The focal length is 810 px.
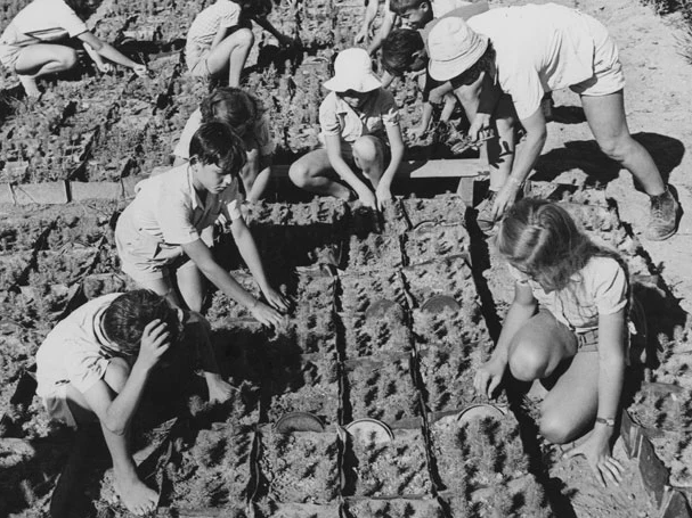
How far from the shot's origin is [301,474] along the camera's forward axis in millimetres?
3064

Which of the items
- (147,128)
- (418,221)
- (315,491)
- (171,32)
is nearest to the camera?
(315,491)

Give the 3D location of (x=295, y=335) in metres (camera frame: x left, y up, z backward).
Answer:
(0.23, -0.35, -3.69)

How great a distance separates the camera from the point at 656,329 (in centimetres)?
360

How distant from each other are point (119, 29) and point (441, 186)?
3882 millimetres

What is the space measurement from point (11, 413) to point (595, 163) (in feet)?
11.7

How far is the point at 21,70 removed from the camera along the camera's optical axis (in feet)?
20.2

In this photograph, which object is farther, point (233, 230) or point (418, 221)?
point (418, 221)

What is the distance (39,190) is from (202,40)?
5.76 feet

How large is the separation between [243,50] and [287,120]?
601 millimetres

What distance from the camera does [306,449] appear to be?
10.3ft

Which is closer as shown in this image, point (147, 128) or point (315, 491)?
point (315, 491)

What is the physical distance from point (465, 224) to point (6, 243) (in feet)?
8.30

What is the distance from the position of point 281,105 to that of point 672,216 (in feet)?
9.36

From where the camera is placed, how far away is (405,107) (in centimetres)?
561

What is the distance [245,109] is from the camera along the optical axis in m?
3.82

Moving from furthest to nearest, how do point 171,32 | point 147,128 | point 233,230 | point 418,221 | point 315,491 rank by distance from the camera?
point 171,32
point 147,128
point 418,221
point 233,230
point 315,491

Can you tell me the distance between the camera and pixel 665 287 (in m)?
3.83

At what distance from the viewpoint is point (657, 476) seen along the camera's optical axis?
2.85 metres

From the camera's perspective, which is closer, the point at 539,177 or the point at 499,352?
the point at 499,352

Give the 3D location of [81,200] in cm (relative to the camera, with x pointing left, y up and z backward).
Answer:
(158, 35, -482)

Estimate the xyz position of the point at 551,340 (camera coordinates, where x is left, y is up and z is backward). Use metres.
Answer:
(-0.79, -0.31, -3.10)

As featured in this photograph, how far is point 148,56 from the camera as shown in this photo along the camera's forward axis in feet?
22.1
